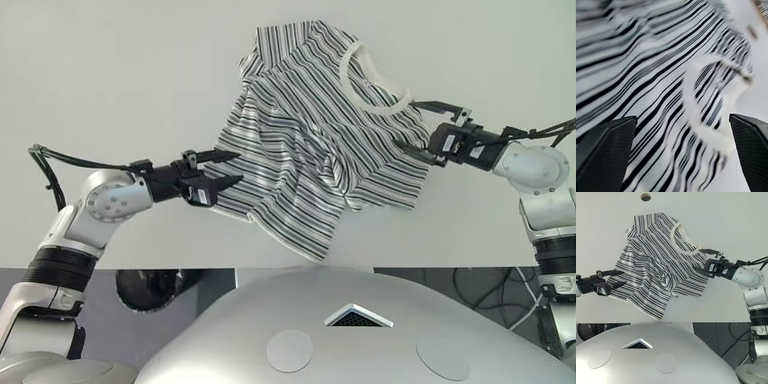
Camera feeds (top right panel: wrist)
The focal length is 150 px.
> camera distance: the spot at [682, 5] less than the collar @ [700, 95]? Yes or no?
No.
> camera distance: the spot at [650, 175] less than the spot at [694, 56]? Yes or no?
Yes.
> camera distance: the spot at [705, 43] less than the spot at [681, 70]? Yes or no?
No.
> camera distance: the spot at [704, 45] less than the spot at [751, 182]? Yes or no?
No.
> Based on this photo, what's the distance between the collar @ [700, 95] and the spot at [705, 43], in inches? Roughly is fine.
4
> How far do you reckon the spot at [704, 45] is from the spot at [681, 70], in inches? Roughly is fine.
3
